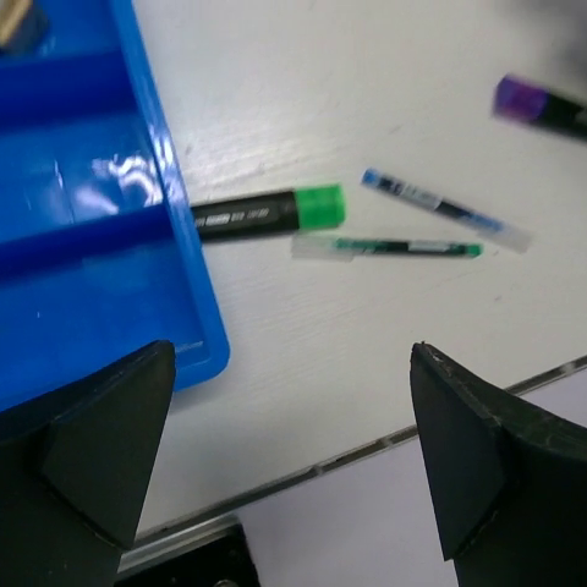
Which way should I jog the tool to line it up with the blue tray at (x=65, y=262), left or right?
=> Left.
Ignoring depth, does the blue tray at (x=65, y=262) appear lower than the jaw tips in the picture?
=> No.
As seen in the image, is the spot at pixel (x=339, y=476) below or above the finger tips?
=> Below.
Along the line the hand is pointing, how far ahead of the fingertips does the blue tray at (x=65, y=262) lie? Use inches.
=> 4.6in.
